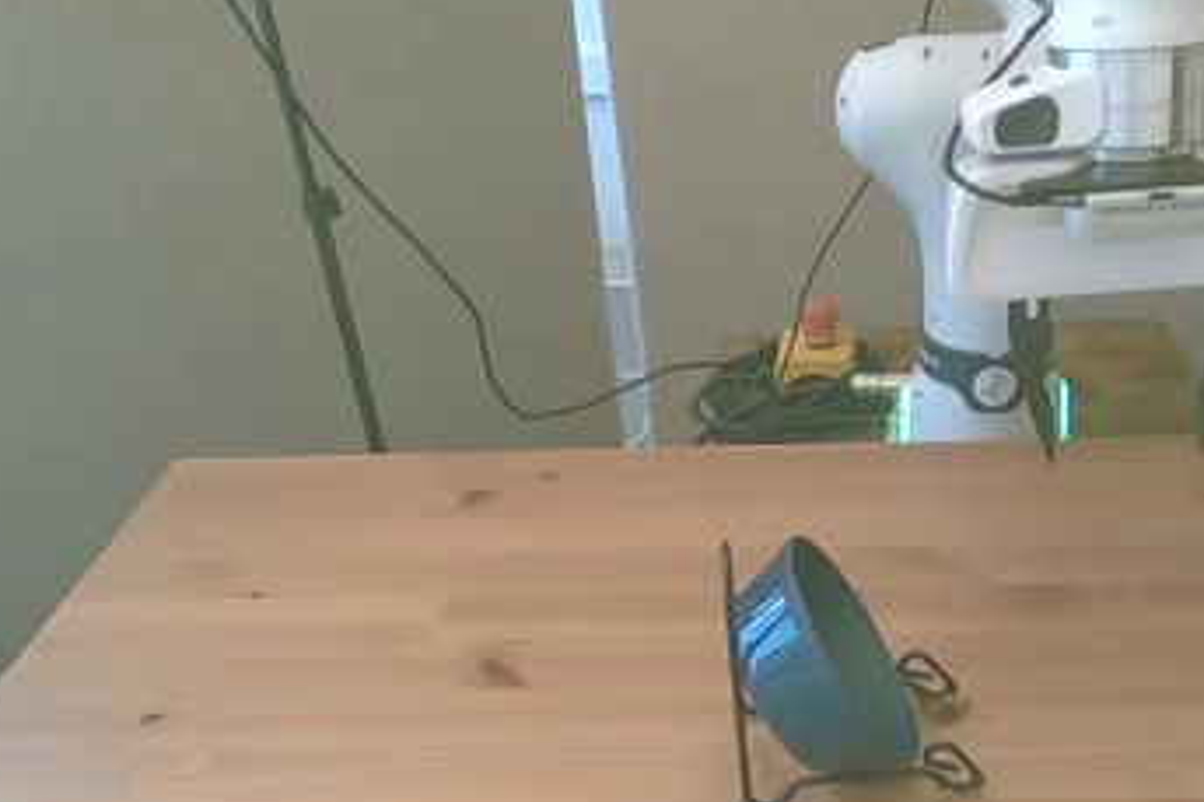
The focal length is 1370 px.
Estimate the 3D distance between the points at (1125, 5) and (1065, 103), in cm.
5.0
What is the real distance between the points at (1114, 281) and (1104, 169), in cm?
6.0
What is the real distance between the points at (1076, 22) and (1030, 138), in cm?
5.6
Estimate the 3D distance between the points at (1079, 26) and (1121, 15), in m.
0.02
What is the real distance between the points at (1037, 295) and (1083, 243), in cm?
3.5
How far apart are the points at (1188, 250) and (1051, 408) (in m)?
0.11
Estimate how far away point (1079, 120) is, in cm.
66.2
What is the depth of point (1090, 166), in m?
0.69
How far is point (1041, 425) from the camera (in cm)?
76.4
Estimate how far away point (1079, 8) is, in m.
0.65
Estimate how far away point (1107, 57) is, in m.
0.65
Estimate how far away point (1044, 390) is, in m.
0.76
